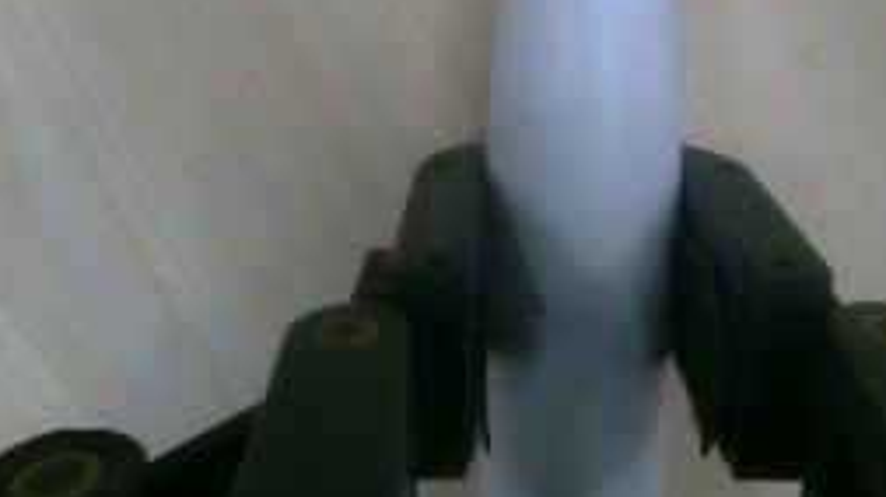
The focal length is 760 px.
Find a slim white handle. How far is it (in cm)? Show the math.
Position in the image: (586, 85)
Opposite edges: (487, 152), (676, 155)
Span in pixels = √((676 − 487)² + (155 − 152)²) = 189 px
Real span ≈ 2.1 cm
Depth = focal length × real span ÷ span in pixels = 760 × 2.1 ÷ 189 = 8.4 cm
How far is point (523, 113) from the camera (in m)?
0.082
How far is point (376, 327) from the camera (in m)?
0.067
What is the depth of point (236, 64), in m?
0.110
